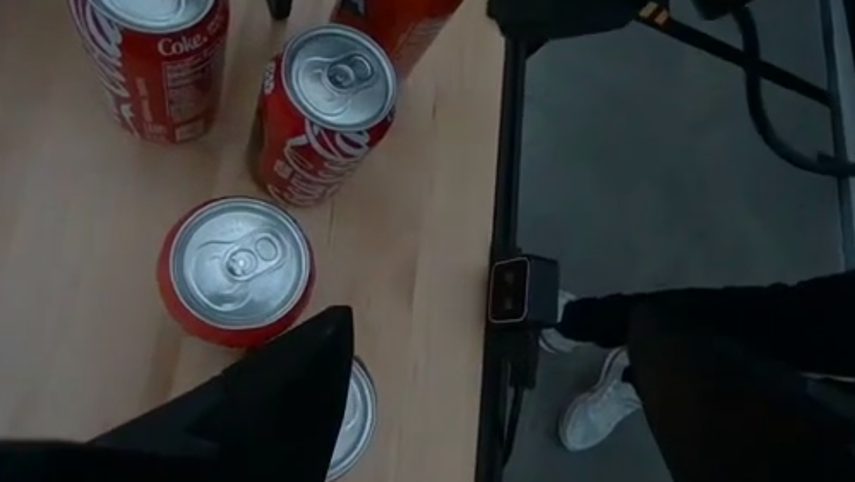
<question>How far away is the red can seen at 237,259 from the hand's fingertips?</question>
<answer>It's 150 mm.</answer>
